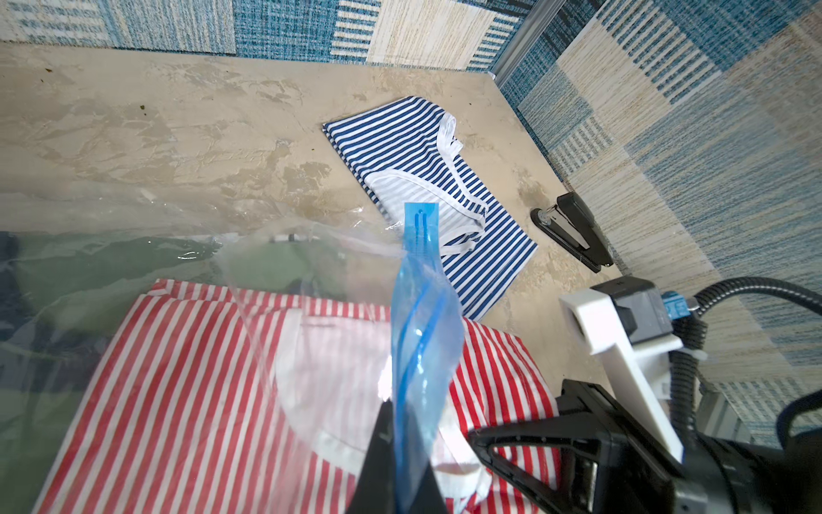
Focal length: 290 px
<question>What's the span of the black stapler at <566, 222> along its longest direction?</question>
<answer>about 13.0 centimetres</answer>
